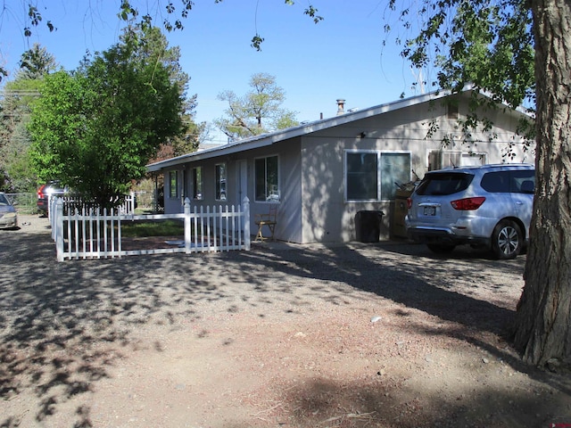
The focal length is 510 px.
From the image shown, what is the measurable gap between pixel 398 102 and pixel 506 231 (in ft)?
15.4

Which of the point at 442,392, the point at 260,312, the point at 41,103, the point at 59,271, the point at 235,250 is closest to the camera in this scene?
the point at 442,392

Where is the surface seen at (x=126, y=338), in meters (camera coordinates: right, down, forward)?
(-1.63, 1.28, 5.19)

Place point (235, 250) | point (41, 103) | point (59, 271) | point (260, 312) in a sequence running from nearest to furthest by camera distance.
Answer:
point (260, 312) → point (59, 271) → point (235, 250) → point (41, 103)

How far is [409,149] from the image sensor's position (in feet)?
45.0

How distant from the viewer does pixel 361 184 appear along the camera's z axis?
13234 millimetres

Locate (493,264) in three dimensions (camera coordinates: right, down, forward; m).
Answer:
(3.79, 0.92, 9.22)

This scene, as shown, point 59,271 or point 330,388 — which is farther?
point 59,271

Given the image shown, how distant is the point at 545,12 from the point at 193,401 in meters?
4.10

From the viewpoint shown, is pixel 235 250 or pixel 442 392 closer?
pixel 442 392

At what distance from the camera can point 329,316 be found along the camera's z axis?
5.70 metres

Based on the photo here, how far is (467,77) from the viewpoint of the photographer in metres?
10.2

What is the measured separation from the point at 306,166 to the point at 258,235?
2490mm

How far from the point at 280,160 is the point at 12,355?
373 inches

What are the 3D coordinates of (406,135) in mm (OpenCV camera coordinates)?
(3256, -2103, 13641)

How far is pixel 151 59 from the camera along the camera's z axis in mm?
15969

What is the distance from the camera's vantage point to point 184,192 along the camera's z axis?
2311 centimetres

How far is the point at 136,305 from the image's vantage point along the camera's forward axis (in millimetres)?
6430

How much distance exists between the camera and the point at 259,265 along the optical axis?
9.43m

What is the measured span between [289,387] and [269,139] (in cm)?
850

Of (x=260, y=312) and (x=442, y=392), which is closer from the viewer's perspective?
(x=442, y=392)

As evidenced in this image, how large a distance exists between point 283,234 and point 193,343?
860 centimetres

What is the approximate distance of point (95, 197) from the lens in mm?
14836
